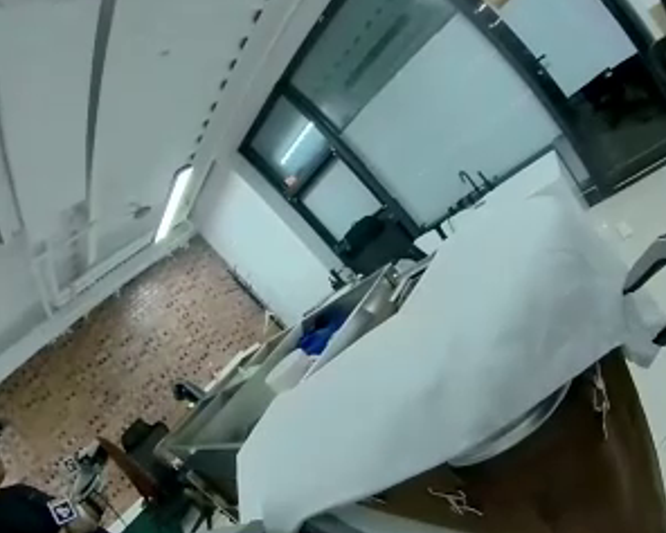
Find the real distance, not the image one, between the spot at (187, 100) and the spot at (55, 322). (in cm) 267.6 cm
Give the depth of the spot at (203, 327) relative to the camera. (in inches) 157.8 in
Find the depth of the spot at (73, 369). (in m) 2.859 m
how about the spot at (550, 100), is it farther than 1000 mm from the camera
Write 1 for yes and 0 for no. 1
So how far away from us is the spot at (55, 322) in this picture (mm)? 2886 mm
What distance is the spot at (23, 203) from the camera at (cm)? 148.5 cm
